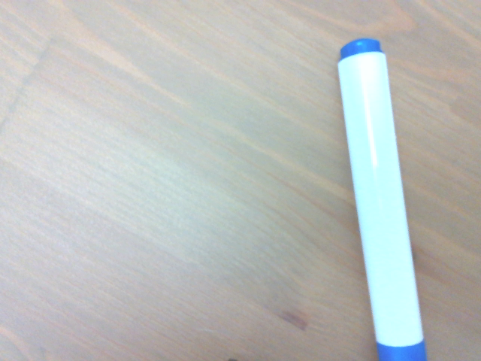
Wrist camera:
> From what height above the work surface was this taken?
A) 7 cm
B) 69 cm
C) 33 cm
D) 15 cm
D
